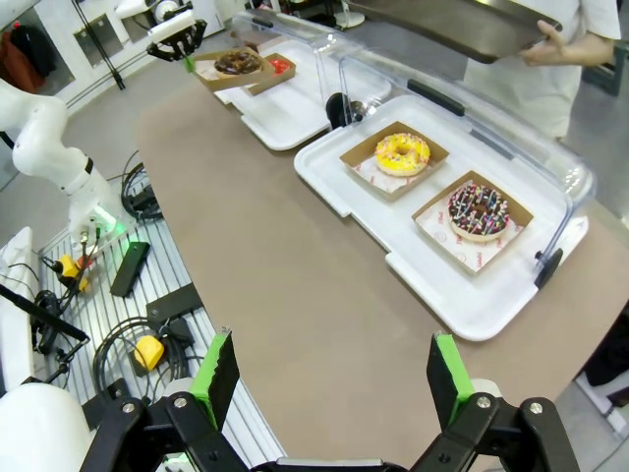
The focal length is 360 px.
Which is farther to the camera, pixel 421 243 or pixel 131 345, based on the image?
pixel 131 345

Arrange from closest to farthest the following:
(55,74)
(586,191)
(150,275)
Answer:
(586,191), (150,275), (55,74)

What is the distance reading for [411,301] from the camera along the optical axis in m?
0.47

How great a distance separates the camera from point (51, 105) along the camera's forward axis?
2.092 feet

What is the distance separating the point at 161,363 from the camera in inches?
25.21

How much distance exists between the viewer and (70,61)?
3.03m

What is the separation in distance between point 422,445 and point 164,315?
561 millimetres

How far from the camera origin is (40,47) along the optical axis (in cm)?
268.1

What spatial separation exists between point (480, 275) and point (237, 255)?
0.38m

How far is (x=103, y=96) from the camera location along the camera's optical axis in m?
3.40

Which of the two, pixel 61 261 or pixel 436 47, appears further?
pixel 436 47

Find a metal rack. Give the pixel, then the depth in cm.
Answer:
(172,281), 75.5 cm

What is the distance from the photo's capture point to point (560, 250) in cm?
38.7

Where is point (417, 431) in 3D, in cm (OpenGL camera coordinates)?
(12.1, -22.4, -37.3)

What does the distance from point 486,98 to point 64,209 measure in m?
2.77

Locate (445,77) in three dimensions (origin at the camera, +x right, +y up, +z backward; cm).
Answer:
(17.3, 22.0, -41.9)

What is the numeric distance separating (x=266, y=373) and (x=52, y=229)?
249.5 cm

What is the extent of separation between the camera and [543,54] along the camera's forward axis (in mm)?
494
